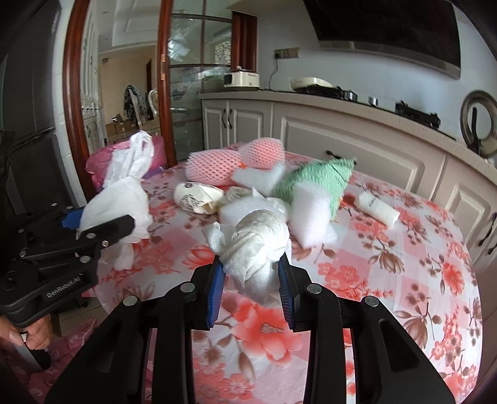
Q: I'd like the real length of the crumpled paper cup at [199, 197], please. Use inches.
A: 3.2 in.
Q: So how far away from us is the crumpled paper cup at [199, 197] in this picture, in inches?
A: 11.5 in.
Q: Which of the two, the small white tube at [377, 211] or the knotted white paper wad at [258, 245], is further from the camera?
A: The small white tube.
